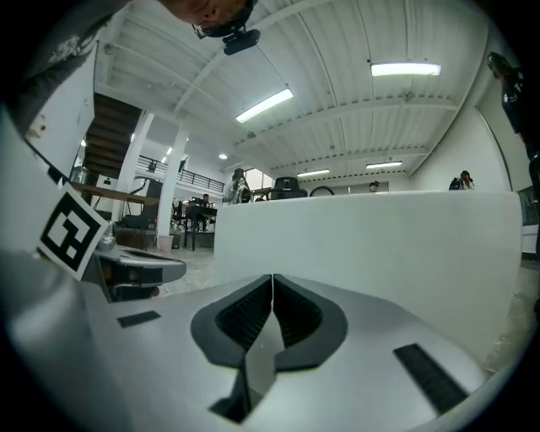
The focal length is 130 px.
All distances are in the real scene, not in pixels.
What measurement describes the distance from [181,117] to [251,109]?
1707 mm

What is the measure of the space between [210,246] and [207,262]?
4.474 ft

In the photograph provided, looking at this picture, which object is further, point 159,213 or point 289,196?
point 159,213

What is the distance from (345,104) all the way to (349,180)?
3312 mm

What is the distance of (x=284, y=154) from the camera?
156.58 inches

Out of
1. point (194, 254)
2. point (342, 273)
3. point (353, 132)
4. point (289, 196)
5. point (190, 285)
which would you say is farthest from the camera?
point (353, 132)

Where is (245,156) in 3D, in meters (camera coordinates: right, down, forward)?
(-0.835, -1.805, 3.861)

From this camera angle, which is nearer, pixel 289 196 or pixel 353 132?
pixel 289 196

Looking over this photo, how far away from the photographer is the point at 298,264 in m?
0.193

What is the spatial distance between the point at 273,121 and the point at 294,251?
325.1 cm

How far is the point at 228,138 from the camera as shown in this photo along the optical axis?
128.02 inches

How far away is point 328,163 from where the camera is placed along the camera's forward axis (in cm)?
390.0

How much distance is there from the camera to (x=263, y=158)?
426.2cm

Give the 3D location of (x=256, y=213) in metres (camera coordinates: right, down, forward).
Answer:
(-0.029, 0.001, 0.255)

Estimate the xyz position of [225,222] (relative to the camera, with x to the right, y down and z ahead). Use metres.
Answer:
(-0.114, 0.025, 0.310)

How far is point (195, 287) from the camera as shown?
864 millimetres

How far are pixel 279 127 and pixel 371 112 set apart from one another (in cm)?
208.8

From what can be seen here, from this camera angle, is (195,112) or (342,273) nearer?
(342,273)

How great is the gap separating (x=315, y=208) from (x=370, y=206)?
0.261 ft

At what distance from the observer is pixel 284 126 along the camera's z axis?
261.7cm

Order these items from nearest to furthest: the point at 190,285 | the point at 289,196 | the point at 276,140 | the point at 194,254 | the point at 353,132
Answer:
1. the point at 190,285
2. the point at 289,196
3. the point at 194,254
4. the point at 353,132
5. the point at 276,140

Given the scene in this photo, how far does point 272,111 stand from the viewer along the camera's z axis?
2.310m

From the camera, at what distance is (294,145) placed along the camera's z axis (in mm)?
3458
